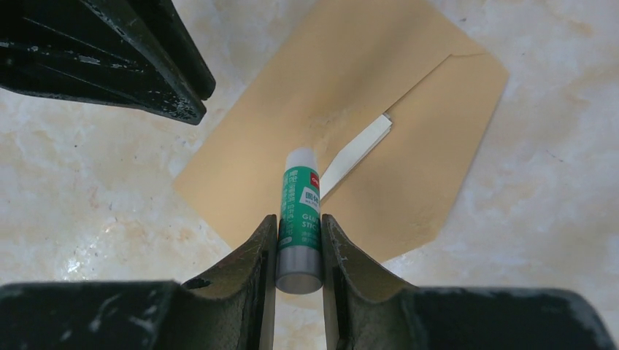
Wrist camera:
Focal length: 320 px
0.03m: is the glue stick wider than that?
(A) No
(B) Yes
A

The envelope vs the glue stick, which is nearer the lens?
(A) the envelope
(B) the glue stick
B

